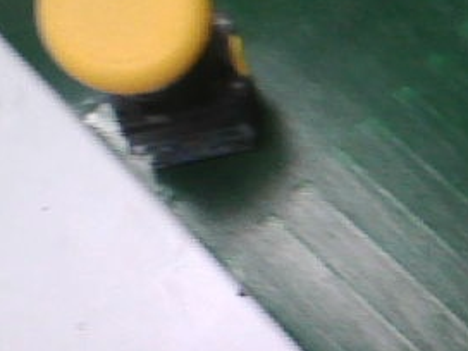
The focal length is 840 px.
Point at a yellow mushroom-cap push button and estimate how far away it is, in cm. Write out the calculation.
Pixel: (131, 24)
Endpoints: (88, 86), (214, 13)
Span in pixels = sqrt((214 - 88)**2 + (86 - 13)**2) = 146 px
Real span ~ 2.7 cm
Depth = focal length * real span / span in pixels = 840 * 2.7 / 146 = 15.5 cm
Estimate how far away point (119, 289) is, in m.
0.329
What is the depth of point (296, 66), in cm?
26.7
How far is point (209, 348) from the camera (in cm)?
32.4
